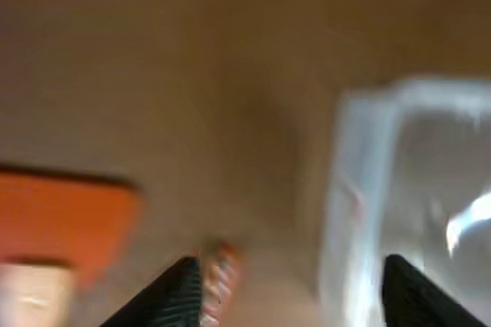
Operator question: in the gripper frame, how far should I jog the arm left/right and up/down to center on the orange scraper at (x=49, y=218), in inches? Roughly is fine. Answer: It's 6 in left and 3 in down.
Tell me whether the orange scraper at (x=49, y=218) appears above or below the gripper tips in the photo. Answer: In the photo, the orange scraper at (x=49, y=218) is above the gripper tips.
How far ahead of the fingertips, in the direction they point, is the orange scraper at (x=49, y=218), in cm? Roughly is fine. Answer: Roughly 12 cm.
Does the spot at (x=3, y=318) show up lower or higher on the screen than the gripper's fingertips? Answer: In the picture, the spot at (x=3, y=318) appears lower than the gripper's fingertips.
